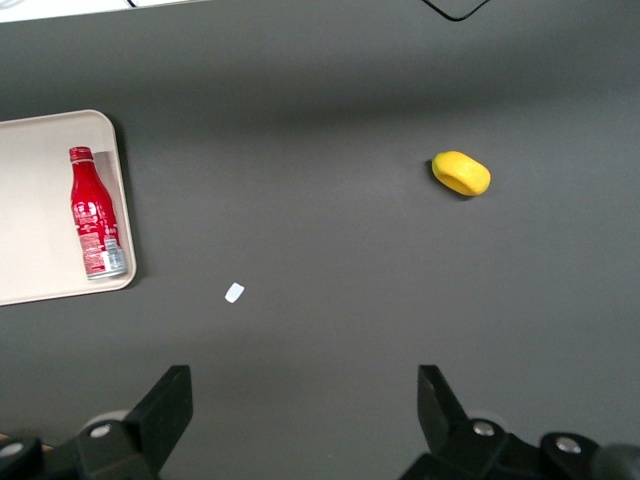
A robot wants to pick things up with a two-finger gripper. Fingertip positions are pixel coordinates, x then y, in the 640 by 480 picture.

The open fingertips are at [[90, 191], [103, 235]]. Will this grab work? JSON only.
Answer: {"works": false, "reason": "too_narrow"}

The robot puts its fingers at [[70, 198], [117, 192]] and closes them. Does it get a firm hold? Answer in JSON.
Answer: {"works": true}

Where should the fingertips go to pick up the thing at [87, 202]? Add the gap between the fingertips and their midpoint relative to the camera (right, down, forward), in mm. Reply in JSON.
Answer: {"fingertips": [[71, 218], [123, 214]], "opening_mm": 79, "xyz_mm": [-340, -36, 572]}

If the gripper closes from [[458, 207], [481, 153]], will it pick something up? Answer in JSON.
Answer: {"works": true}

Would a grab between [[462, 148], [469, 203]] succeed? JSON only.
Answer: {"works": true}

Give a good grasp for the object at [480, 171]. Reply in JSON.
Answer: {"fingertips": [[446, 193], [469, 155]]}

